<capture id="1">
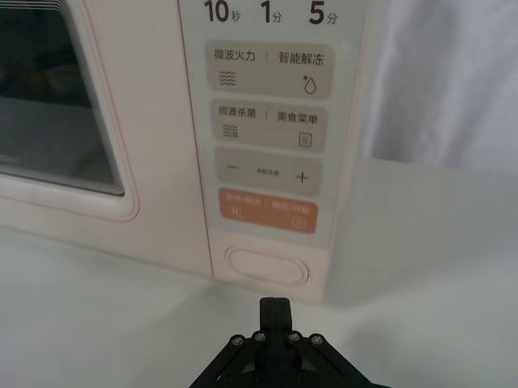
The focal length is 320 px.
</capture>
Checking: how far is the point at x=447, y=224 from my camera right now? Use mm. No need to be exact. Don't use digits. Three hundred thirteen millimetres
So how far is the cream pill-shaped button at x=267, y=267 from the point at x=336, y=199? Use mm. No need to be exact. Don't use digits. Seventy-three millimetres
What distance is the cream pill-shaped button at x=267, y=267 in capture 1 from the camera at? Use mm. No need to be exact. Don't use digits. Two hundred fourteen millimetres
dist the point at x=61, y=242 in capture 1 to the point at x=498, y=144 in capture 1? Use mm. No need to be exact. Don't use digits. Five hundred fifty-six millimetres
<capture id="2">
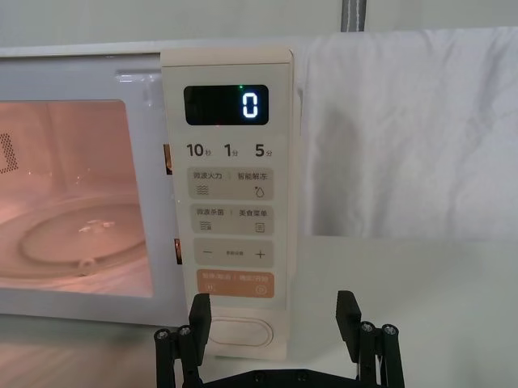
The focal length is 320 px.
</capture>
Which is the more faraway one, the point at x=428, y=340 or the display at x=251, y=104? The point at x=428, y=340
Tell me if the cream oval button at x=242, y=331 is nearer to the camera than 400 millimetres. Yep
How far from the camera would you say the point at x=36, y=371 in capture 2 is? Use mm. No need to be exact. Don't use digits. Two hundred seventy-two millimetres
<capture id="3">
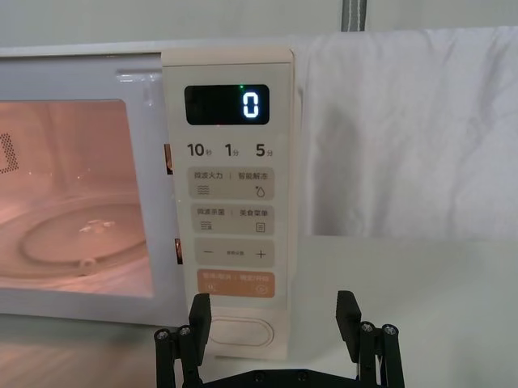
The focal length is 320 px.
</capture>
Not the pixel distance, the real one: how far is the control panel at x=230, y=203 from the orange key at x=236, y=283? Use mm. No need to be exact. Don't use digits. Sixty-five millimetres
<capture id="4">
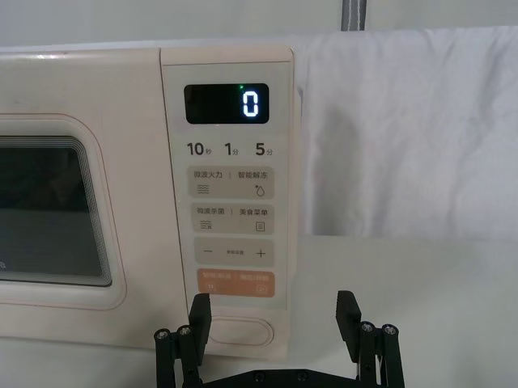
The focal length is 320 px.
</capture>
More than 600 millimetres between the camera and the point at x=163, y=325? Nope
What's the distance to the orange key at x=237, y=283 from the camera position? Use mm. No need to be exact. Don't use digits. Two hundred forty-one millimetres
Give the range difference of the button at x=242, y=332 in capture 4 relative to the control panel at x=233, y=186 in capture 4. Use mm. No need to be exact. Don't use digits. Forty-two millimetres
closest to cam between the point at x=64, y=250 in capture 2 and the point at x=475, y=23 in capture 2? The point at x=64, y=250 in capture 2
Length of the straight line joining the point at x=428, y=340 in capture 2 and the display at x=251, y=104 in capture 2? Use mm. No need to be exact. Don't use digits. Two hundred eighty millimetres
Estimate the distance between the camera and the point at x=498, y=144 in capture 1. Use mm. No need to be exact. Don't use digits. Four hundred forty-eight millimetres
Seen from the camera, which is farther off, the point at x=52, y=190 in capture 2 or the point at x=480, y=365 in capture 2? The point at x=52, y=190 in capture 2
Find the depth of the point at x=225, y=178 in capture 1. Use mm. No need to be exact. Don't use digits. One hundred eighty-three millimetres
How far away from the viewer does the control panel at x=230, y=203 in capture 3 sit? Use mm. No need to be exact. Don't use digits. Two hundred nineteen millimetres
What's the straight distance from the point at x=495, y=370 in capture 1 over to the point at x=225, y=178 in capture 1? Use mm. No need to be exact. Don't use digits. Two hundred nine millimetres
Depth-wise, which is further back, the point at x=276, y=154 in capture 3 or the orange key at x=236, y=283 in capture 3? The orange key at x=236, y=283 in capture 3
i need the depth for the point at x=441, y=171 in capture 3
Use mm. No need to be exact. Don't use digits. Five hundred thirty-two millimetres
